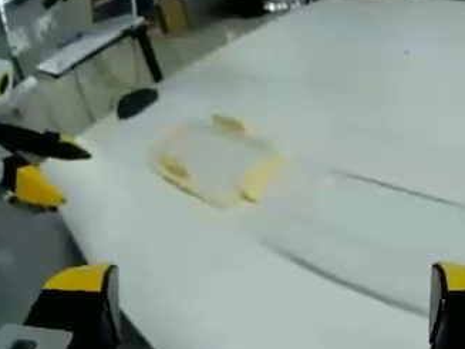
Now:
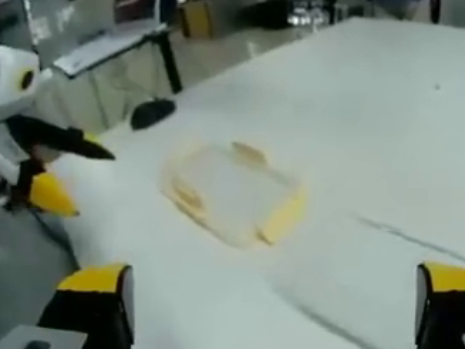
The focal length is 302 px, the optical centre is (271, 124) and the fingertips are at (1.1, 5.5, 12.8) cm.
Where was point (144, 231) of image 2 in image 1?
[132, 206]
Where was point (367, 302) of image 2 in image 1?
[352, 246]
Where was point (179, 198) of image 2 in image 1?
[166, 171]
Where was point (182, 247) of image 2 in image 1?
[171, 214]
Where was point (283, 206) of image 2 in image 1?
[264, 167]
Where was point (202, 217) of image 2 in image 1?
[188, 185]
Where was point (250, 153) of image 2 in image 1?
[230, 124]
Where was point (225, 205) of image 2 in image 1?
[208, 173]
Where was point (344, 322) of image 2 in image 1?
[333, 268]
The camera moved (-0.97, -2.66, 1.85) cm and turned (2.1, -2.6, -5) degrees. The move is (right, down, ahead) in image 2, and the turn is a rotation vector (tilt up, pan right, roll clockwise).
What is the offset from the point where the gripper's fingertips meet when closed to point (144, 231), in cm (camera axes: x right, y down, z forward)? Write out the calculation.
Match in image 1: (132, 206)
Lens distortion: too large to triangulate
Estimated depth ≈ 30.4 cm
Right of the camera ≈ -14.4 cm
Down from the camera ≈ 12.1 cm
Offset = (right, down, depth) - fingertips = (-14.4, 12.1, 30.4) - (1.1, 5.5, 12.8) = (-15.5, 6.6, 17.6) cm
Between the fingers? no
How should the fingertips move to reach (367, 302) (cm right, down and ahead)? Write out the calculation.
Match in image 1: (352, 246)
Lens distortion: too large to triangulate
Estimated depth ≈ 19.9 cm
Right of the camera ≈ 7.5 cm
Down from the camera ≈ 14.0 cm
Offset = (right, down, depth) - fingertips = (7.5, 14.0, 19.9) - (1.1, 5.5, 12.8) = (6.4, 8.5, 7.1) cm
Between the fingers? no
